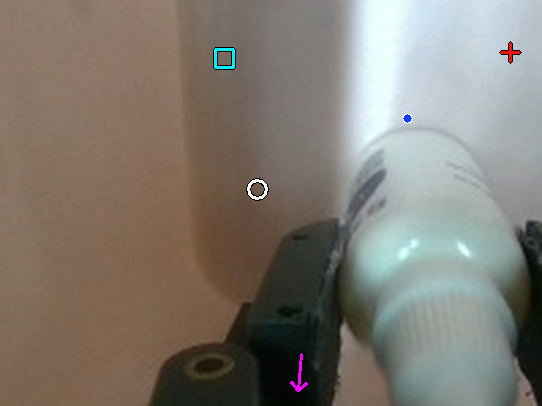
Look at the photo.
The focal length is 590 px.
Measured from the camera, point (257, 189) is 5.7 in away.
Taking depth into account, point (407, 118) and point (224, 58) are 1.6 in apart.
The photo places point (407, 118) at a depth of 5.1 in.
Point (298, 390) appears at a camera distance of 2.9 in.
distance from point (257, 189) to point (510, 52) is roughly 2.6 in
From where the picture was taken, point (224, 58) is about 5.3 in away.
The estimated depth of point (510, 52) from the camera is 4.7 in.
